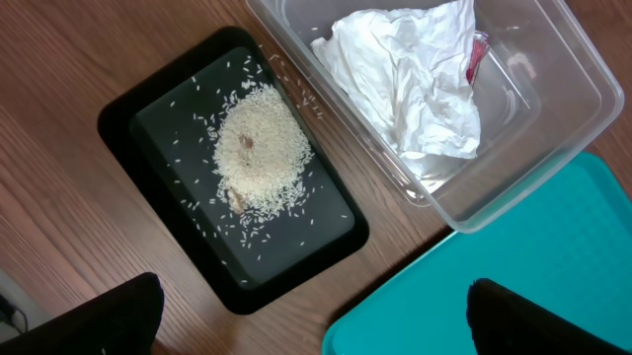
(1) Give me the in-plane correction for aiming the gripper at the white tissue at (393, 55). In cm, please.
Solution: 7.7 cm to the right and 4.2 cm up
